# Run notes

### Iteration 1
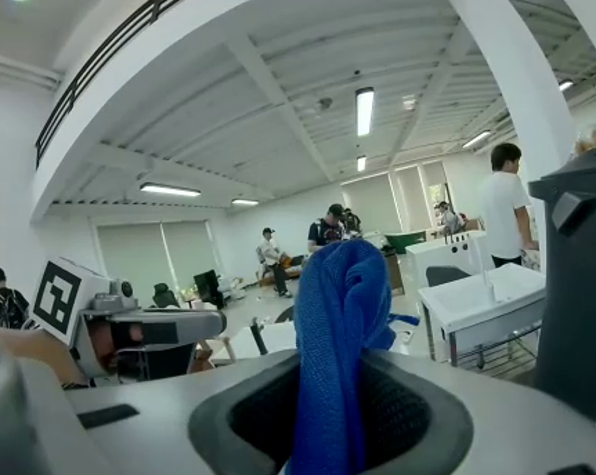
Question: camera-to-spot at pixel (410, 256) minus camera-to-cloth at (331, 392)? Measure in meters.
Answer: 3.16m


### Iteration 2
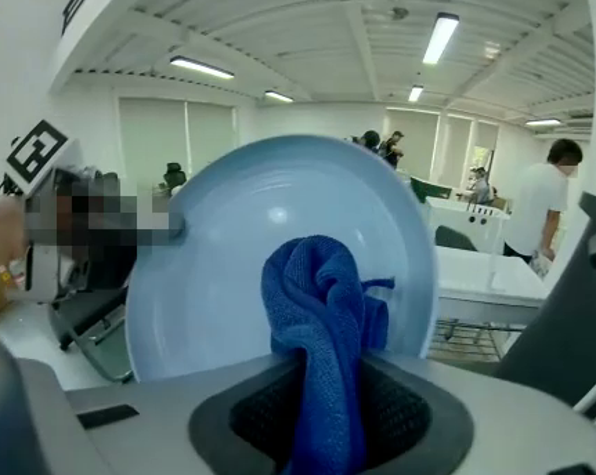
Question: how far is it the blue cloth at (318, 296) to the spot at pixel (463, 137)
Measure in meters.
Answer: 6.59m

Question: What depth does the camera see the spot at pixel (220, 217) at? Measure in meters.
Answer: 0.21m

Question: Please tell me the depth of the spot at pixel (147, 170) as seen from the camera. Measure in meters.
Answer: 3.80m

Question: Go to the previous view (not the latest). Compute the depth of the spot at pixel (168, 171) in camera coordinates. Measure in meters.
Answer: 3.01m

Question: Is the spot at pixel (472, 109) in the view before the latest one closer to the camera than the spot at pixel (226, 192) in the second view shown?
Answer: no


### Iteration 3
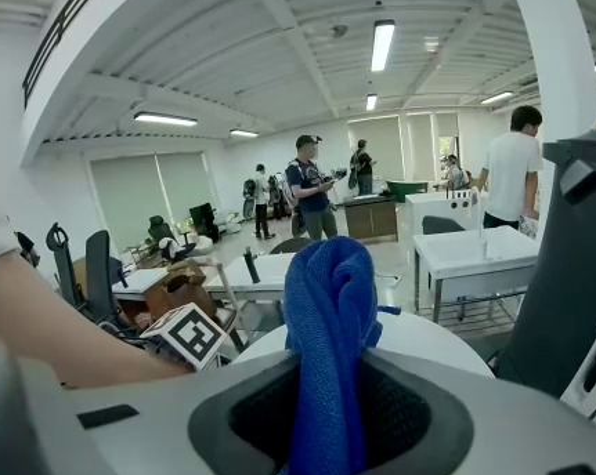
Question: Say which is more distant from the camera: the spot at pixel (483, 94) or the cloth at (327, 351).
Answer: the spot at pixel (483, 94)

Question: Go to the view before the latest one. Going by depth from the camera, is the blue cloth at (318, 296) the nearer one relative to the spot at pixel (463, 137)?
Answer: yes

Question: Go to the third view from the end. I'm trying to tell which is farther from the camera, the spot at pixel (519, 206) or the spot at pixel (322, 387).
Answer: the spot at pixel (519, 206)

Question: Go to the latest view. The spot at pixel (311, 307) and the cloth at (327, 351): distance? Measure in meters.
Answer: 0.02m

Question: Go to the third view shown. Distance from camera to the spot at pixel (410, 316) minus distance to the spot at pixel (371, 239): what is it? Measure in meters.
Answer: -2.73m

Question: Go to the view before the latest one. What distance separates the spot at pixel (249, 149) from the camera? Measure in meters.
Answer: 0.19m

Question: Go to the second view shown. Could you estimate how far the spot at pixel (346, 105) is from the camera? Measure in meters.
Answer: 4.72m

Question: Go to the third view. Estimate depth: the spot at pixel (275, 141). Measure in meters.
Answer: 4.98m

